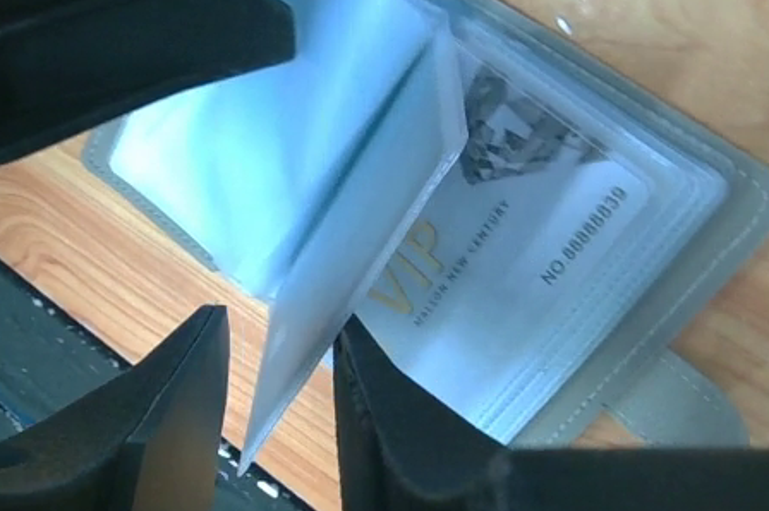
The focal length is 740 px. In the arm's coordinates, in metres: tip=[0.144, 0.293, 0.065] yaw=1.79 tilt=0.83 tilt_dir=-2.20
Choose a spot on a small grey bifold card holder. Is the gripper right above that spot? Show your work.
Small grey bifold card holder: at (596, 201)
Going straight down, the gripper lands at: (366, 276)
Gap right in the image ≈ 0.051 m
Gap up in the image ≈ 0.027 m
Image right, in the arm's axes = (cos(yaw), sin(yaw)) = (cos(1.79), sin(1.79)) = (-0.217, 0.976)
Image up, in the arm's axes = (-sin(yaw), cos(yaw)) = (-0.976, -0.217)
Move = gap right * image right + gap up * image up = 0.051 * (-0.217, 0.976) + 0.027 * (-0.976, -0.217) = (-0.037, 0.044) m
New position = tip + move = (0.144, 0.293) + (-0.037, 0.044) = (0.107, 0.337) m
Distance to move = sqrt((-0.037)^2 + 0.044^2) = 0.057 m
Lined up (within 0.02 m)? 0.057 >= 0.02, so no
